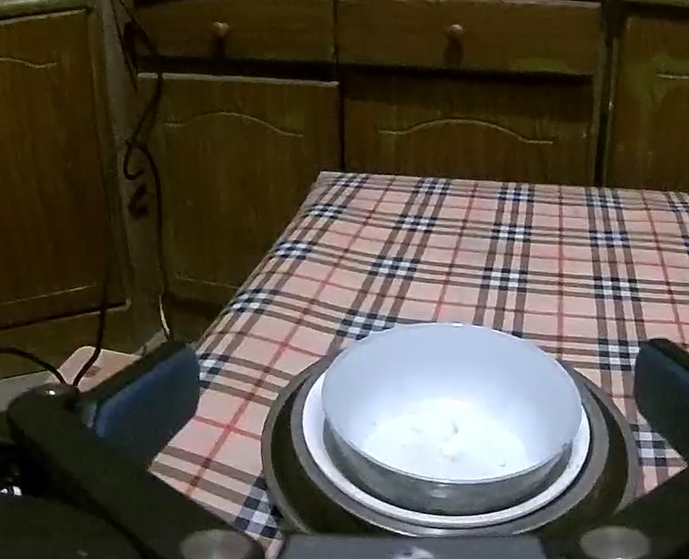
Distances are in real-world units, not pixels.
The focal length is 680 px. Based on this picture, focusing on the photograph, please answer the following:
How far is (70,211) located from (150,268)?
196mm

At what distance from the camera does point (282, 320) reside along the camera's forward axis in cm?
53.7

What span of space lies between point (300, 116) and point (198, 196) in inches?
9.71

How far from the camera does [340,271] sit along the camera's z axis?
615mm

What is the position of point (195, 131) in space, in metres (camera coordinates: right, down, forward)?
(-0.250, -0.239, 1.085)

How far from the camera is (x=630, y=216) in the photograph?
0.700 meters

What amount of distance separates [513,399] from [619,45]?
0.656m

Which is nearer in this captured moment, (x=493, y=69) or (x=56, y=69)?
(x=493, y=69)

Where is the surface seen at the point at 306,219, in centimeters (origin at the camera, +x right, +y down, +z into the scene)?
(-4.0, -6.3, 71.2)

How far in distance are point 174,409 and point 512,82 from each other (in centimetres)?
87.0

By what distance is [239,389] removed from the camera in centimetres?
45.5

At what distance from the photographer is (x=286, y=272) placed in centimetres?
60.3

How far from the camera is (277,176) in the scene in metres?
1.069

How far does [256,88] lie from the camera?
1013 millimetres

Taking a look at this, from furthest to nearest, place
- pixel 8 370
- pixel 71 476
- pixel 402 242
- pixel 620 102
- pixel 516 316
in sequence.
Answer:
1. pixel 8 370
2. pixel 620 102
3. pixel 402 242
4. pixel 516 316
5. pixel 71 476

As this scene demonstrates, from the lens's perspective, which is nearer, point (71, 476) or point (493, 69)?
point (71, 476)

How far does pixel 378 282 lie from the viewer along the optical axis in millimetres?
600
